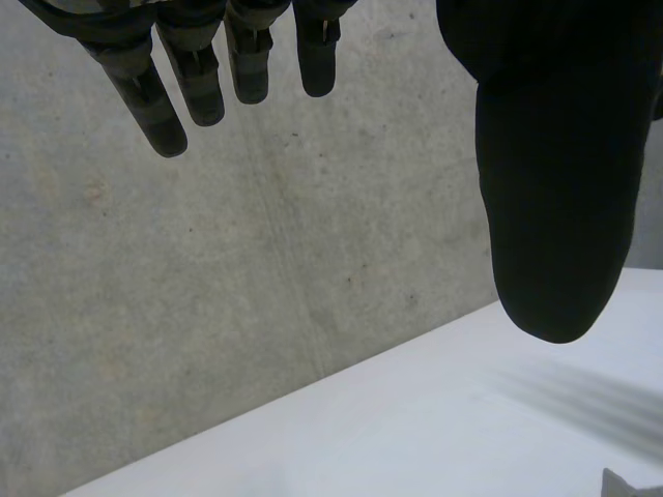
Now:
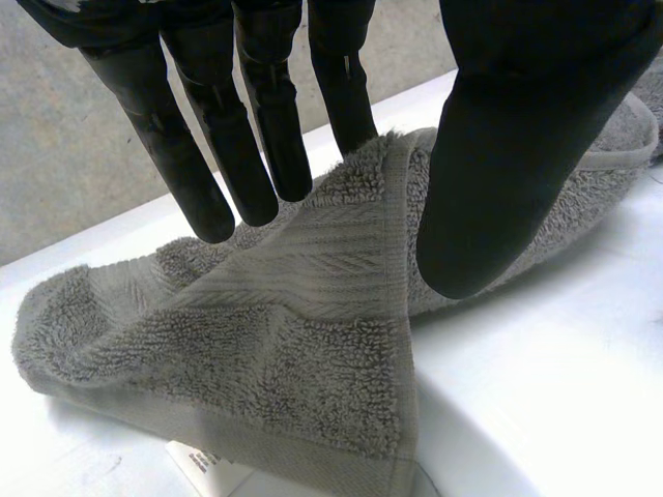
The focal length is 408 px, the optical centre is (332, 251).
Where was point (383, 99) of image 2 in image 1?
[436, 327]
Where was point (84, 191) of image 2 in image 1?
[134, 423]
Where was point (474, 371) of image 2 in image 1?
out of view
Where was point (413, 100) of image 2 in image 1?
[469, 337]
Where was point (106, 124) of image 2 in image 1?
[169, 358]
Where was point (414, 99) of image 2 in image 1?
[470, 335]
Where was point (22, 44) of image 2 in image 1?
[112, 290]
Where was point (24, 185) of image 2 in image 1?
[77, 419]
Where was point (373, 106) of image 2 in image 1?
[427, 335]
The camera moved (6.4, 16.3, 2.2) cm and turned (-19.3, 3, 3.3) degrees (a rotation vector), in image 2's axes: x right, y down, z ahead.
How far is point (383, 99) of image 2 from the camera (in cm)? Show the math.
In image 1: (436, 327)
Lens distortion: small
Without the rotation = (436, 327) rotated by (19.3, -3, -3.3) degrees = (413, 183)
Parallax in y = 183 - 99 = 84 px
Pixels from centre = 183 - 251 = -68 px
Depth = (focal length * move down - pixels from centre * move ahead) / parallax = (408 * 16.3 - (-68) * 2.2) / 84 = (6650.4 - (-149.6)) / 84 = 6800 / 84 = 81.0 cm
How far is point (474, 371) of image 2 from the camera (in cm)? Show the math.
In image 1: out of view, so can't triangulate
Depth ~ 27.5 cm
